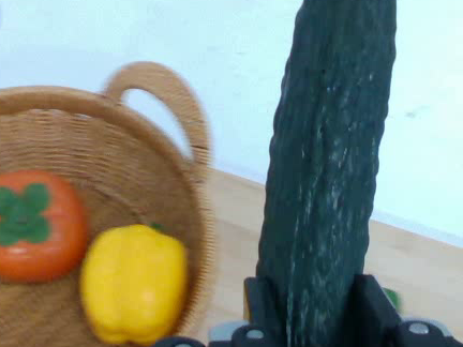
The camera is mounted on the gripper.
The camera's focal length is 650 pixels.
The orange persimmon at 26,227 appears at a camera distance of forty-seven centimetres.
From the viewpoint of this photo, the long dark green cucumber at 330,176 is eighteen centimetres away.
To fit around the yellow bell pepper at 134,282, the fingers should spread eight centimetres.
